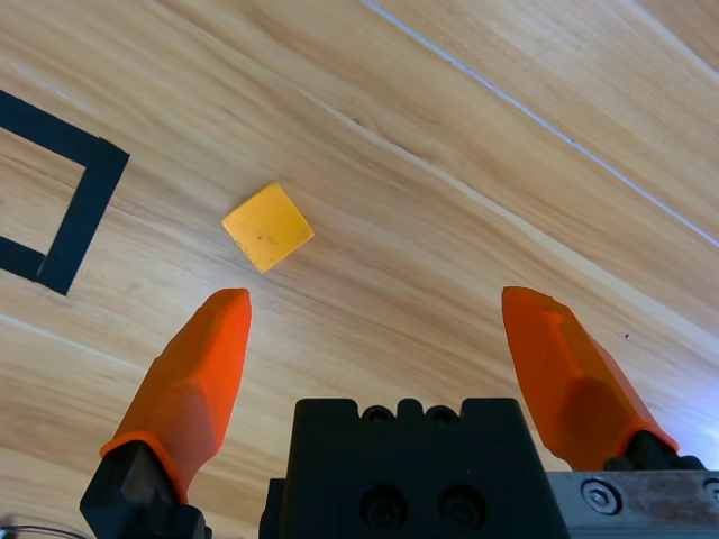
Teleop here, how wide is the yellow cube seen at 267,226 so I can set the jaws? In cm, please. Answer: About 4.5 centimeters.
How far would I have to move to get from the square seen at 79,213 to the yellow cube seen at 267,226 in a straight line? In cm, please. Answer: About 11.8 centimeters.
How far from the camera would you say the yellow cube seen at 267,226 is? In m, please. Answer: About 0.289 meters.
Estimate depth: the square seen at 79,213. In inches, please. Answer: About 10.8 inches.
